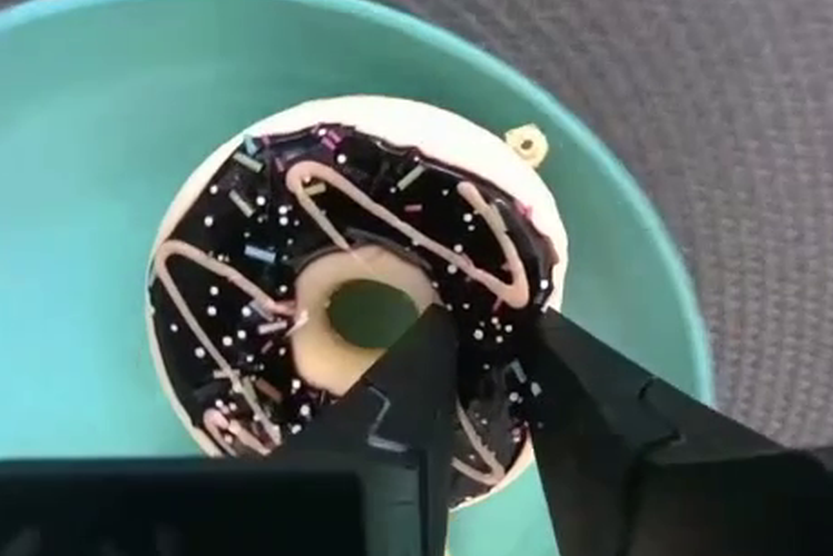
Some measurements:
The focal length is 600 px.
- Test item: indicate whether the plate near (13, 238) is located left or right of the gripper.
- I'm going with left.
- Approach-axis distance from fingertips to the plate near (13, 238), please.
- Around 0.030 m to go.
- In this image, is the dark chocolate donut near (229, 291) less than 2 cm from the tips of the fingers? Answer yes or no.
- No.
